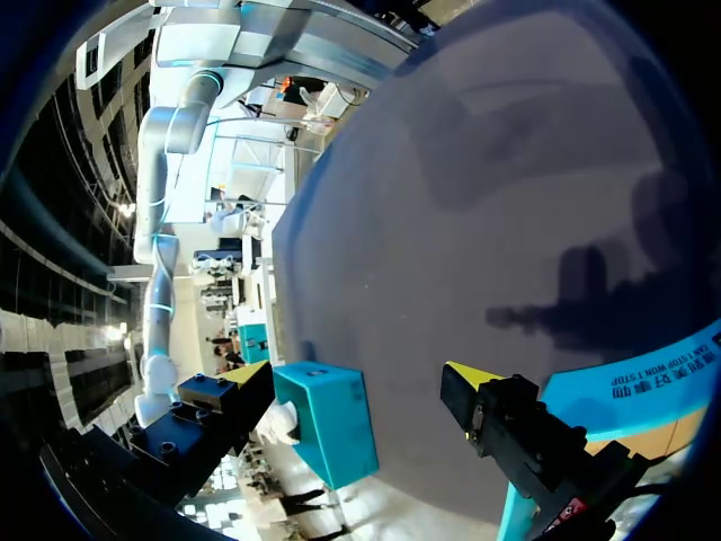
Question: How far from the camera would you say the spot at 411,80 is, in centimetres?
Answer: 36.1

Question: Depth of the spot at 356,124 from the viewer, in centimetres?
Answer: 52.7

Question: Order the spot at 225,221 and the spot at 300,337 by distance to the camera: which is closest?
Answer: spot at 300,337

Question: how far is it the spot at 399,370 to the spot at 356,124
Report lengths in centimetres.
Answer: 58.6

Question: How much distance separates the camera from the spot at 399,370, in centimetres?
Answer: 42.8

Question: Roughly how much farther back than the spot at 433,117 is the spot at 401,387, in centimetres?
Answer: 8.7

